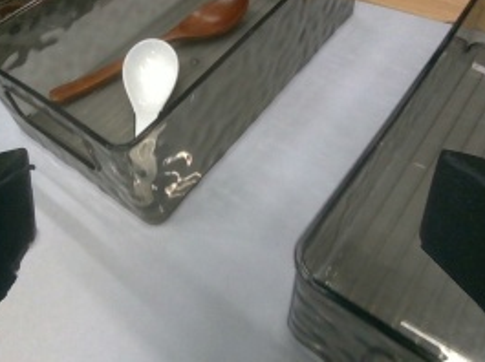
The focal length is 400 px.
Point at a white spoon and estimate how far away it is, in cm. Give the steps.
Location: (150, 66)
Edge pixels: (125, 86), (172, 86)
Size in pixels = 172 - 125 = 47 px
Real size ≈ 3.5 cm
Depth = focal length * real size / size in pixels = 400 * 3.5 / 47 = 29.8 cm
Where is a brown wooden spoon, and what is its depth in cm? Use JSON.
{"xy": [216, 17], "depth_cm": 32.4}
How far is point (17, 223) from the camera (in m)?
0.078
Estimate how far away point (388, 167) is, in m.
0.230
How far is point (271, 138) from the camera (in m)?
0.263
